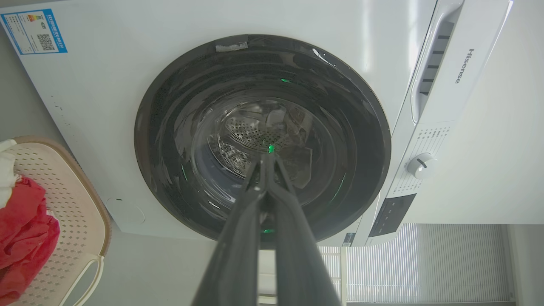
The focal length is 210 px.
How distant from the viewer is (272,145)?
48.0cm

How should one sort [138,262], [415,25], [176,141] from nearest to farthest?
[415,25] < [176,141] < [138,262]

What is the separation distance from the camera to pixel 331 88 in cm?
33.5

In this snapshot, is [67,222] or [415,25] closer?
[415,25]

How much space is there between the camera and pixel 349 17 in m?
0.309

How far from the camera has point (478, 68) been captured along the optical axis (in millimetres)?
340

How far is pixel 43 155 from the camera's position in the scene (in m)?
0.355

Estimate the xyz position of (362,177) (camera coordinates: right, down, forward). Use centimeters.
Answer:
(18.4, 6.2, 42.2)

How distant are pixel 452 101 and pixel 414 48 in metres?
0.140

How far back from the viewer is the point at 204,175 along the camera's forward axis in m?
0.480

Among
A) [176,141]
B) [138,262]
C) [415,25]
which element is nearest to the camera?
[415,25]

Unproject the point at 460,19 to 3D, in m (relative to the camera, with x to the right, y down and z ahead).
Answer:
(0.280, -0.189, 0.295)

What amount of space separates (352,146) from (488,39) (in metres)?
0.269

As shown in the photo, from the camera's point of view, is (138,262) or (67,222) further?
(138,262)

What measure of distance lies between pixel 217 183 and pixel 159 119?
19.5 cm

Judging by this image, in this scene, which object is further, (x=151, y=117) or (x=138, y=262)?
(x=138, y=262)

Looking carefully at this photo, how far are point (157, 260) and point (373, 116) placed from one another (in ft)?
3.038

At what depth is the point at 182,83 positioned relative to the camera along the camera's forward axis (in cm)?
34.7

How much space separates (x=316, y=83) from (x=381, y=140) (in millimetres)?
157

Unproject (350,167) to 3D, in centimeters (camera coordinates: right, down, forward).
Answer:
(15.8, 4.2, 41.8)

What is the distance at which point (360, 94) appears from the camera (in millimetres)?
332

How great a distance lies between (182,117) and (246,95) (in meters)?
0.131

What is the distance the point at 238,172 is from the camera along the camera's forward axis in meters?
0.523
